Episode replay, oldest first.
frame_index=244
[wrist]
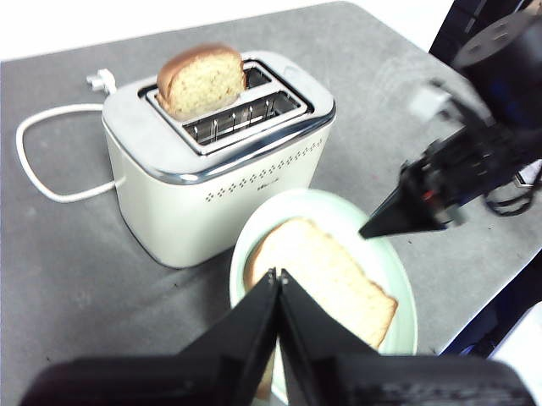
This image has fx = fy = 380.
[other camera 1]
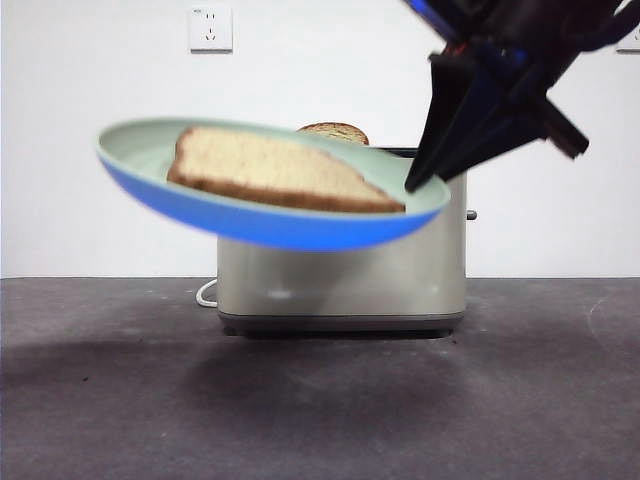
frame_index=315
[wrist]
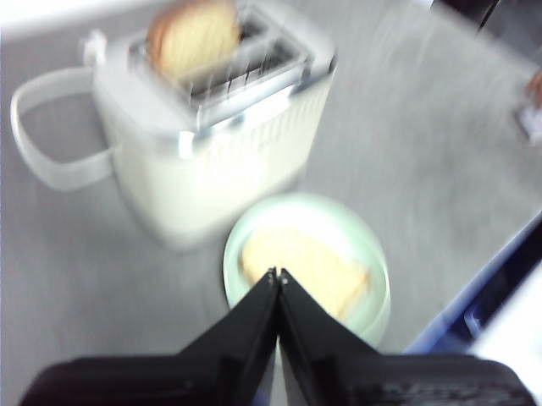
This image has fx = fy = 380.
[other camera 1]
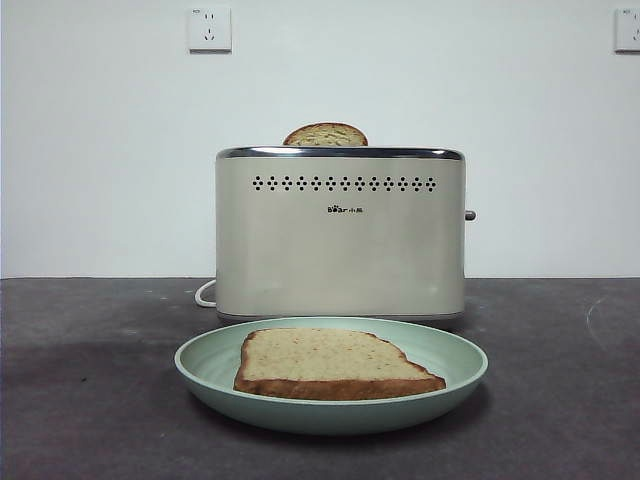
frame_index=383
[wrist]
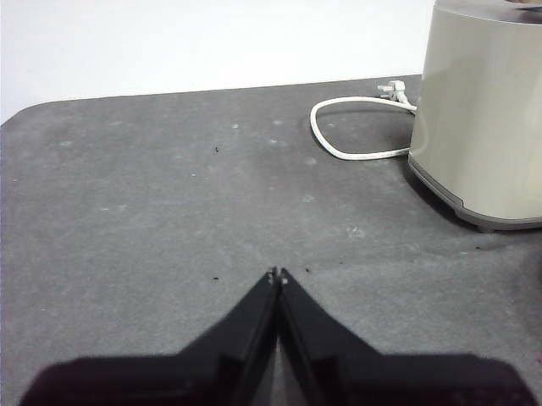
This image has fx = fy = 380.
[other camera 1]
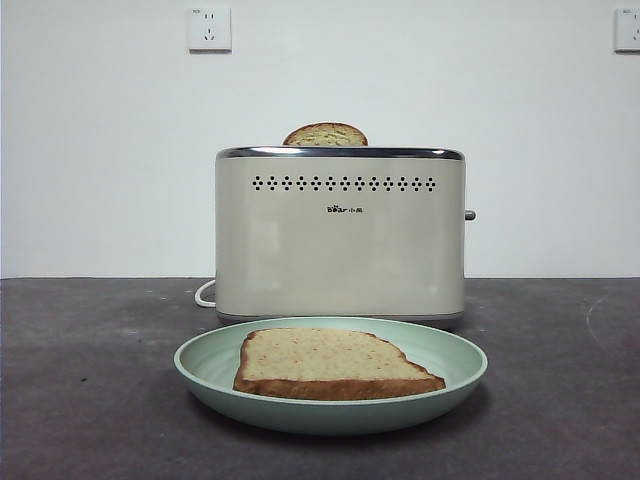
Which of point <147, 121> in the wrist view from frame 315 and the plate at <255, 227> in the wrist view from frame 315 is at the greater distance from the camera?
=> The plate at <255, 227> in the wrist view from frame 315
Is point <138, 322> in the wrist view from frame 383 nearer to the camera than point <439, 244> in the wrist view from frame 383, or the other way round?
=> Point <138, 322> in the wrist view from frame 383
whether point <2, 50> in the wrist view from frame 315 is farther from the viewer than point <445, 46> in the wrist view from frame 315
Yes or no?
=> No
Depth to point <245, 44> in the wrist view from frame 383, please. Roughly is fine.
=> 28in
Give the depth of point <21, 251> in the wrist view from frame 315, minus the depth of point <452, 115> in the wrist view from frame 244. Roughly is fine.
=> 5in
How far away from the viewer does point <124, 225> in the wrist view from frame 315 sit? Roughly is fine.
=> 19in
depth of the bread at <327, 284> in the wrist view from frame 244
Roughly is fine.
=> 14in
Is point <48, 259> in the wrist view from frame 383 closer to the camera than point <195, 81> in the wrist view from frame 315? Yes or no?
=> Yes
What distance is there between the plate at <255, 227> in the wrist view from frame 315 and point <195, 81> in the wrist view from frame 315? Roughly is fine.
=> 8in
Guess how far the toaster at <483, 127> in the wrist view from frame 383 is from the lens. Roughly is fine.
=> 12in
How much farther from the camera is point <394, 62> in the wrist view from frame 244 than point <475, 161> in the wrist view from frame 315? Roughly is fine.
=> 11in
